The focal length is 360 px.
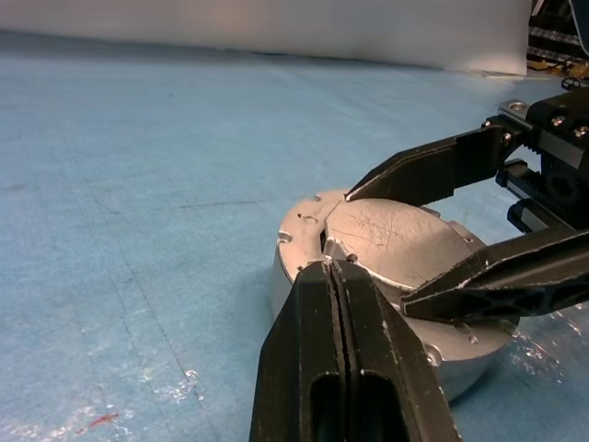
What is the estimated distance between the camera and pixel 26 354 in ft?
0.38

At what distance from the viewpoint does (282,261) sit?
11.8 centimetres

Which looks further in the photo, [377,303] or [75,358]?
[75,358]

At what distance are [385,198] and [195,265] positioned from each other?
87 mm

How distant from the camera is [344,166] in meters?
0.27

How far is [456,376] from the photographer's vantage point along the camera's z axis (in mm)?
110

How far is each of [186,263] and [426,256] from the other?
10.0 cm

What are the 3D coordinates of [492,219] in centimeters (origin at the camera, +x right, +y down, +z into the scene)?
(13.4, -0.3, 24.5)

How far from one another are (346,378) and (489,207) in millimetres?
238

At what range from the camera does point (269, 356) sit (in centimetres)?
6.5

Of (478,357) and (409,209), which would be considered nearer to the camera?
(478,357)

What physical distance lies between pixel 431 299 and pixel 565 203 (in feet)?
0.23

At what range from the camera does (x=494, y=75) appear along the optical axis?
774 mm

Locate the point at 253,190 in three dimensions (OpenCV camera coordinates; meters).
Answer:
(-0.025, -0.021, 0.221)

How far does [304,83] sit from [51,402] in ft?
1.31

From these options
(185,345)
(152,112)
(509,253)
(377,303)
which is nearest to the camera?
(377,303)

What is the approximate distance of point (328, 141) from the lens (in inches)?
11.92

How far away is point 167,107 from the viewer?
29.7 cm

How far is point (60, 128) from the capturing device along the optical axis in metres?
0.24

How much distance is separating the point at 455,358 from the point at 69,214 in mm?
174

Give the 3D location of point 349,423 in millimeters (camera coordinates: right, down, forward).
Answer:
(9, 34, 62)

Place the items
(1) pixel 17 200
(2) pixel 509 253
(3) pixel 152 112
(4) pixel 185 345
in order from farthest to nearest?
(3) pixel 152 112 → (1) pixel 17 200 → (4) pixel 185 345 → (2) pixel 509 253

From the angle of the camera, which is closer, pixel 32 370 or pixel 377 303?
pixel 377 303
